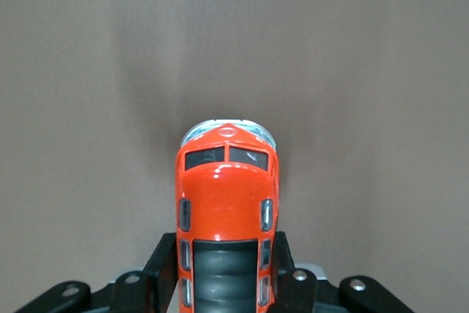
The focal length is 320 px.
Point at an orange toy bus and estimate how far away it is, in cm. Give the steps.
Pixel: (227, 158)
Endpoints: (176, 221), (276, 221)
Size in the image = 276 - 176 = 100 px
Real size ≈ 4.3 cm
Depth = focal length × real size / size in the image = 320 × 4.3 / 100 = 13.8 cm
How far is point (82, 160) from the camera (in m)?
0.17
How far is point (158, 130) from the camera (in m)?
0.17
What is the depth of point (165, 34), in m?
0.16
